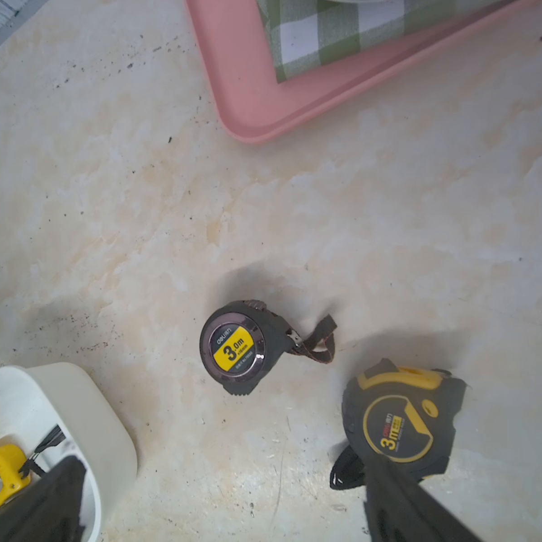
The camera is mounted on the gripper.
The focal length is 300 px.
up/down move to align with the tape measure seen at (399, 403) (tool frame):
5.1cm down.
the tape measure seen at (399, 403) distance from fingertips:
13.6cm.
